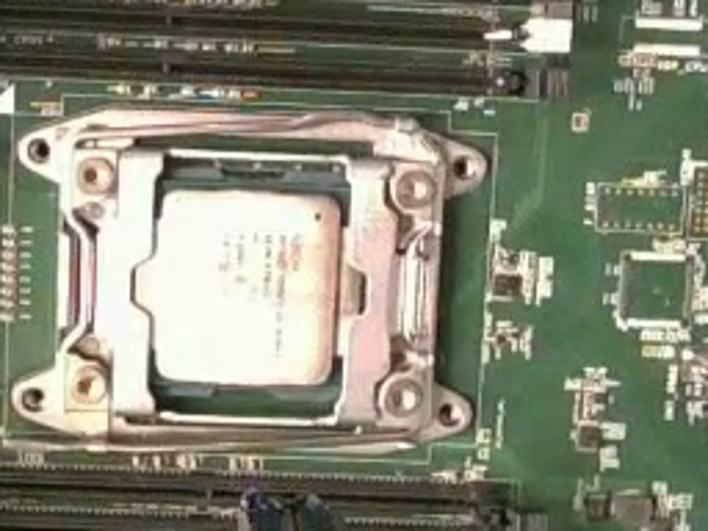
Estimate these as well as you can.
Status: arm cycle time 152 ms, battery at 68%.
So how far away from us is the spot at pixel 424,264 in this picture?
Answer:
9.7 in
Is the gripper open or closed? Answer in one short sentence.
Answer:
The photo doesn't show the gripper clearly enough to tell.
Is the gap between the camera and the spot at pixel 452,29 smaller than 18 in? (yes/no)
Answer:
Yes
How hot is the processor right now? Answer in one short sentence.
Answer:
I can't tell the processor's temperature from a photo.
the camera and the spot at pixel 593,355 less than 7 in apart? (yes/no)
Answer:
No
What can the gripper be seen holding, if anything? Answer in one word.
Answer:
Nothing
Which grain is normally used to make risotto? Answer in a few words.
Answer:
Short-grain rice, such as arborio
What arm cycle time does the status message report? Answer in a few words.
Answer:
152 ms
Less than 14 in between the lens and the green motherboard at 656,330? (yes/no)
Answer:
Yes
